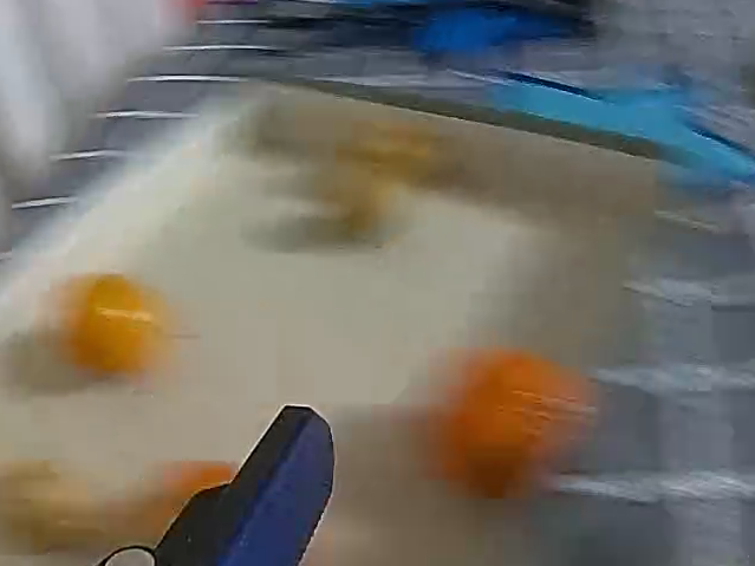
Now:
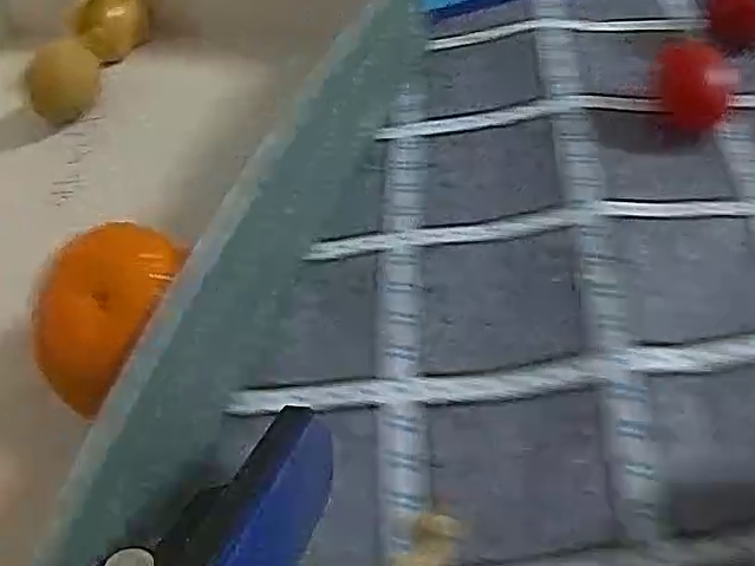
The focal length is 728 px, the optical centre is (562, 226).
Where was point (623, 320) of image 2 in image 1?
out of view
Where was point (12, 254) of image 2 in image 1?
[319, 352]
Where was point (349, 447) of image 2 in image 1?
[663, 527]
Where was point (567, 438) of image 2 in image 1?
out of view
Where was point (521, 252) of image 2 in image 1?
out of view
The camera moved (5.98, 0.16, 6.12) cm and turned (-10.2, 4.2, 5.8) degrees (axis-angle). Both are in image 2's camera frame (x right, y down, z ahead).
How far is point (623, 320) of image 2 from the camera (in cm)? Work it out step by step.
Same point in image 1: out of view, so can't triangulate
Depth by eye ≈ 14.8 cm
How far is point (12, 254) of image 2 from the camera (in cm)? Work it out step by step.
Same point in image 1: (319, 352)
Lens distortion: too large to triangulate
Depth by eye ≈ 15.7 cm
